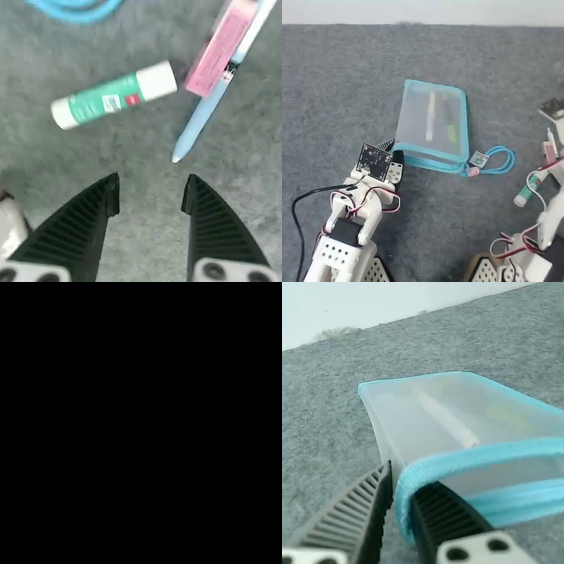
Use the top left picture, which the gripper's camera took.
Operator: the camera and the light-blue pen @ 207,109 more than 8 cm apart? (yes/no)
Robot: Yes
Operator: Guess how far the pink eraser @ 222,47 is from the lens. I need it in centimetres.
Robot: 16.0 cm
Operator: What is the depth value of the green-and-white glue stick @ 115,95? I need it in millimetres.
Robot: 166 mm
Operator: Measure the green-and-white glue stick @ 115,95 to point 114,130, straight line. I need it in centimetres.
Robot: 3.6 cm
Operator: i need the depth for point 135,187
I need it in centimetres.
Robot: 21.6 cm
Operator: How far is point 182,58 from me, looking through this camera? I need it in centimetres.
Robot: 17.5 cm
